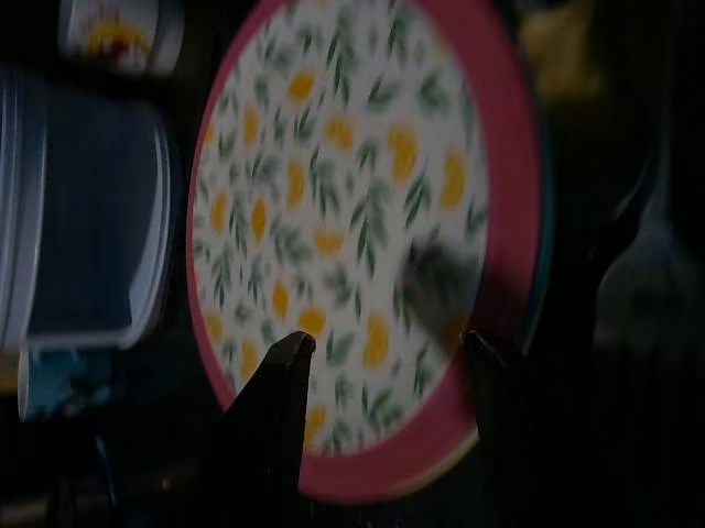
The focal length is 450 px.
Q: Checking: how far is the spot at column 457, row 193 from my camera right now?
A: The picture puts the spot at column 457, row 193 at a depth of 12.5 cm.
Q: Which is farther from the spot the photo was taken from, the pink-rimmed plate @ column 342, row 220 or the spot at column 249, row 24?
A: Of the pink-rimmed plate @ column 342, row 220 and the spot at column 249, row 24, the one farther from the camera is the spot at column 249, row 24.
